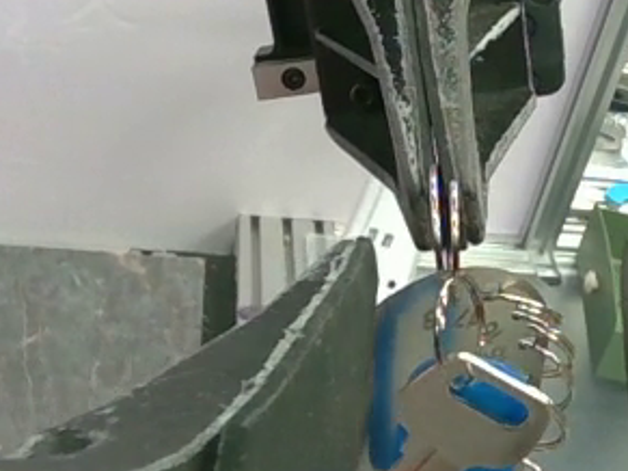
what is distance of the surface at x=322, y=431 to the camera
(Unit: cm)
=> 11.1
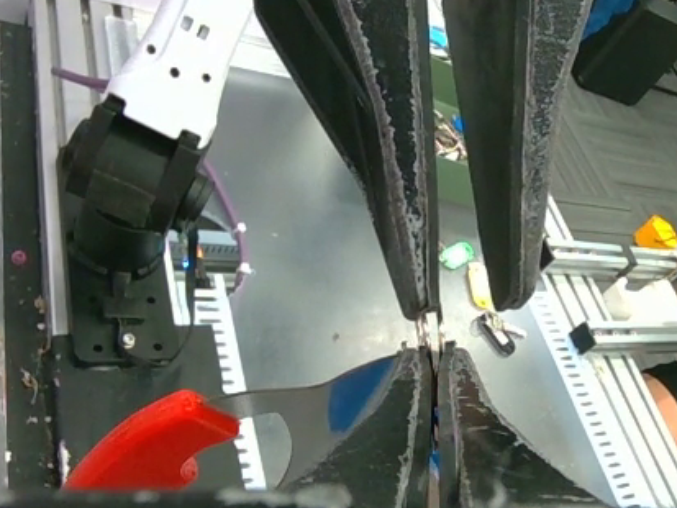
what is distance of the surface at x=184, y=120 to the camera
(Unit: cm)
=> 45.5
